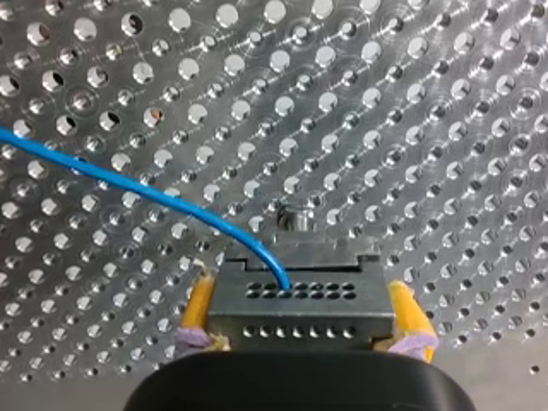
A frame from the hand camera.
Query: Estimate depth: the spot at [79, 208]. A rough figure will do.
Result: About 26 cm.
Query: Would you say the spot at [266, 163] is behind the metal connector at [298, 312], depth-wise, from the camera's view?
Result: Yes.
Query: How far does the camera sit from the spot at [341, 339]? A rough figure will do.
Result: Close to 12 cm.
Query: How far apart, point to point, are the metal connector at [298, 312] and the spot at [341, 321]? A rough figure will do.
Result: ~1 cm
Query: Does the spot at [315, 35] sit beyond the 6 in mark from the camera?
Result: Yes.
